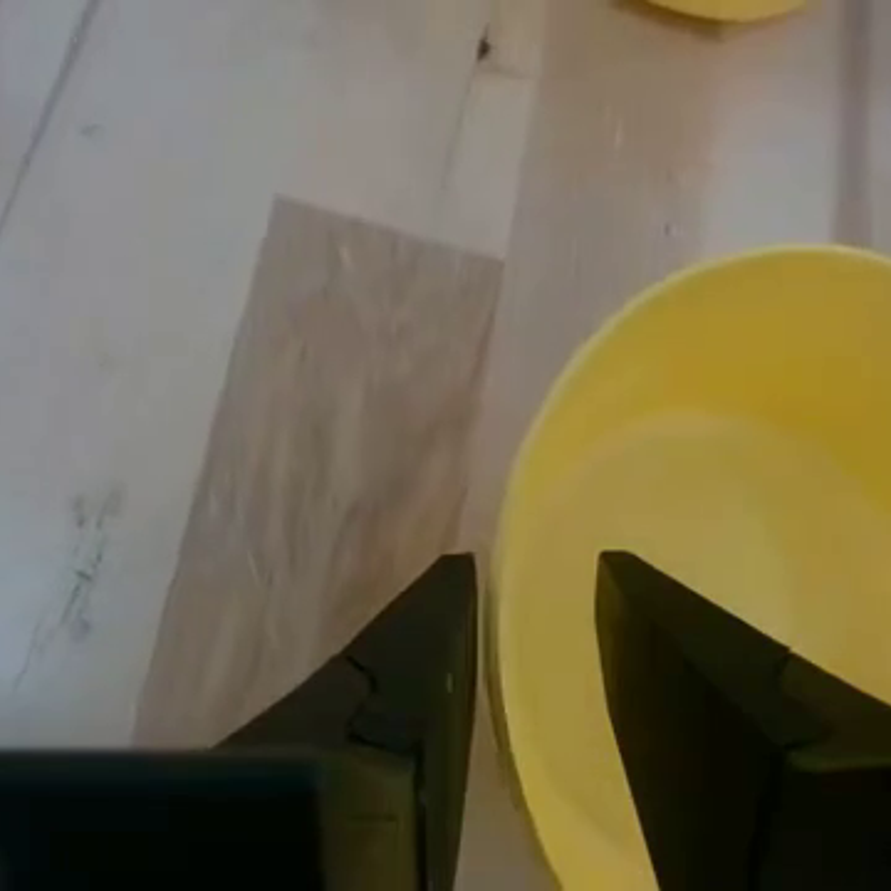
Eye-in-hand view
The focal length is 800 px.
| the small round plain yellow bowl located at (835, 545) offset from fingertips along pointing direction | 4.5 centimetres |
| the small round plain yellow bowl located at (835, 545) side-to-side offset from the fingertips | 6.1 centimetres right |
